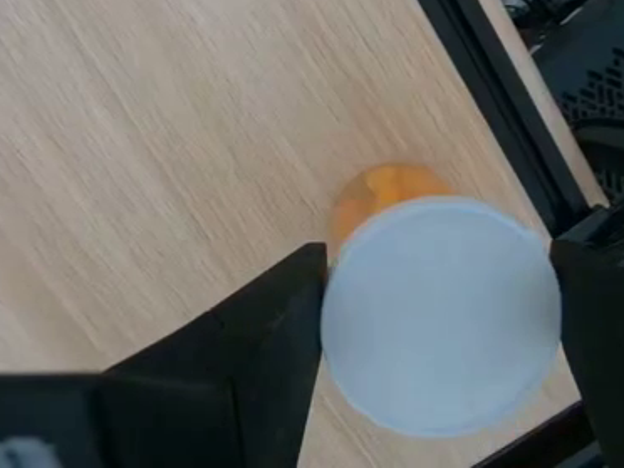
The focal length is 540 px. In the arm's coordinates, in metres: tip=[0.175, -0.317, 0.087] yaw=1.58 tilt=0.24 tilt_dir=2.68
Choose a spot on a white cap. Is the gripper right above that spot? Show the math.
White cap: pixel (440, 307)
Going straight down, the gripper lands at: (435, 261)
Gap right in the image ≈ -0.002 m
Gap up in the image ≈ -0.005 m
Image right, in the arm's axes = (cos(yaw), sin(yaw)) = (cos(1.58), sin(1.58)) = (-0.009, 1.000)
Image up, in the arm's axes = (-sin(yaw), cos(yaw)) = (-1.000, -0.009)
Move = gap right × image right + gap up × image up = -0.002 × (-0.009, 1.000) + (-0.005) × (-1.000, -0.009) = (0.005, -0.002) m
Target = tip + move = (0.175, -0.317) + (0.005, -0.002) = (0.180, -0.319) m
Length of the move = √(0.005² + (-0.002)²) = 0.005 m
Lined up (within 0.02 m)? 0.005 < 0.02, so yes
